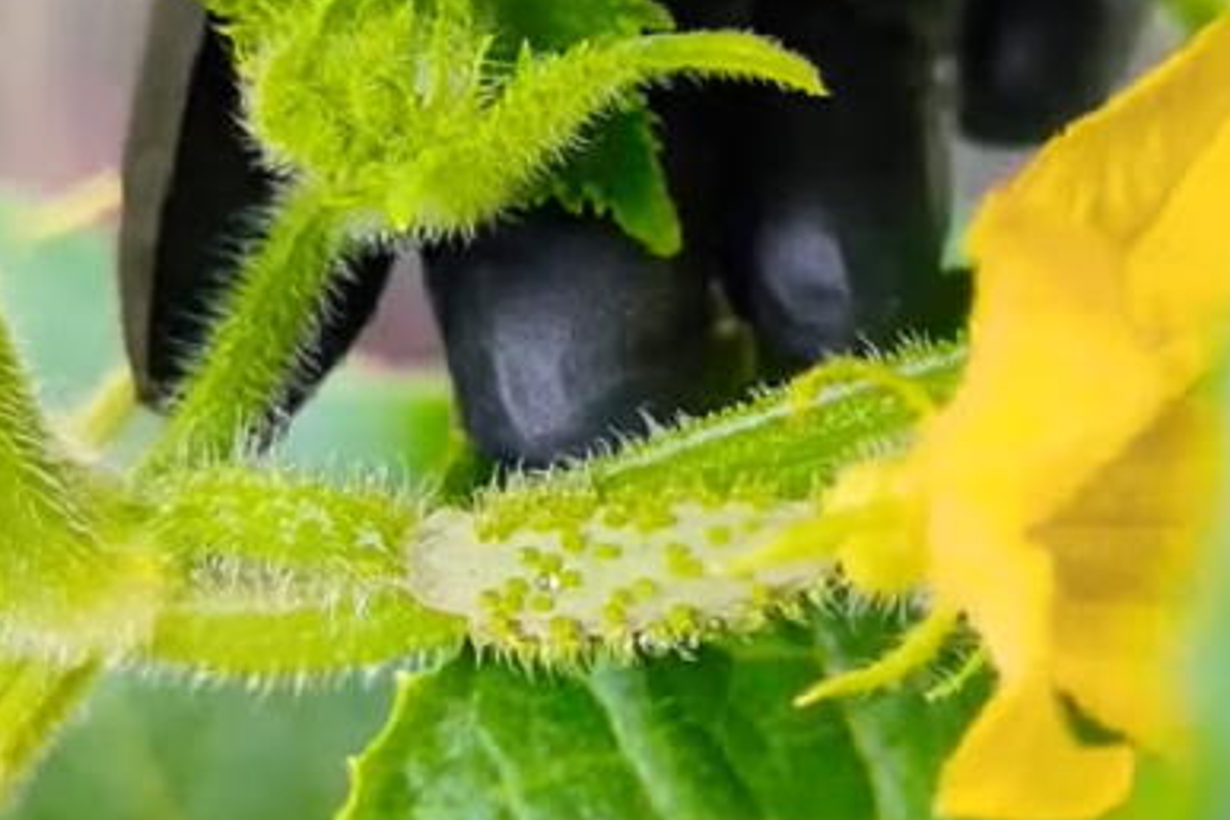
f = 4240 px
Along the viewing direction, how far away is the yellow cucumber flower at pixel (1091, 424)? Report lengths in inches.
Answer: Maybe 8.5 inches.
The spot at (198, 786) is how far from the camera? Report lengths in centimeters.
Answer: Estimated at 38.5 centimeters.
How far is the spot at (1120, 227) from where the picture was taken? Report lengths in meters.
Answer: The camera is 0.224 meters from the spot at (1120, 227).
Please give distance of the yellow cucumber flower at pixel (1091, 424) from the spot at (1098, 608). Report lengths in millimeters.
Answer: Around 10 millimeters, point to point.
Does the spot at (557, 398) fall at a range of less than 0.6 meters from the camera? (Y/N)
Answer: Y
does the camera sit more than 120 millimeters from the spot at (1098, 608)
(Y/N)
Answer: Y
